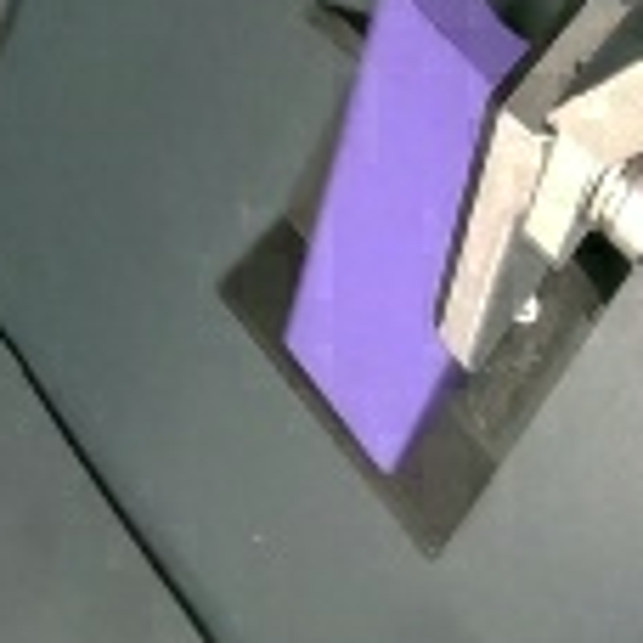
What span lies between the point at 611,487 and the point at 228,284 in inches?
6.29

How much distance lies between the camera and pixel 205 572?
430 millimetres

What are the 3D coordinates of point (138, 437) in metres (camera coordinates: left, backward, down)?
(0.092, -0.437, 0.043)

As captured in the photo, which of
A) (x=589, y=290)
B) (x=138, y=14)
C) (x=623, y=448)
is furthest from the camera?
(x=138, y=14)

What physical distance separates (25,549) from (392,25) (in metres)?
0.288

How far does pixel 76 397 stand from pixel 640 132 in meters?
0.385

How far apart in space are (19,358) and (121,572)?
0.357ft

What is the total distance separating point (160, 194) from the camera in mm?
416

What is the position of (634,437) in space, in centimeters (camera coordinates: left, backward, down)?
(-11.5, -34.2, 3.2)

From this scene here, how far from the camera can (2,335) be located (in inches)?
18.56

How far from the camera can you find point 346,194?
0.287 metres

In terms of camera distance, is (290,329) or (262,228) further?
(262,228)

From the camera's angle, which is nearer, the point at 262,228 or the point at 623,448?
the point at 623,448

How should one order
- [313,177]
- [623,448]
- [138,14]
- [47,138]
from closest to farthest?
[623,448] < [313,177] < [138,14] < [47,138]

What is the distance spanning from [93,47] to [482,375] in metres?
0.221

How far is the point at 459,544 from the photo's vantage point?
1.231ft

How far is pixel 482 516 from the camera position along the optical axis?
37.0cm

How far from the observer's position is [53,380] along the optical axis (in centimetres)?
45.6

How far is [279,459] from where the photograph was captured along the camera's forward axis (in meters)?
0.405

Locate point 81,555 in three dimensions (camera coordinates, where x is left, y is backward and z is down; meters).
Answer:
(0.118, -0.429, 0.087)

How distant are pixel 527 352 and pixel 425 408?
59 mm

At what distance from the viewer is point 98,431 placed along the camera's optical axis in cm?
44.8

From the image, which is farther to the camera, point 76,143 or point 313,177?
point 76,143
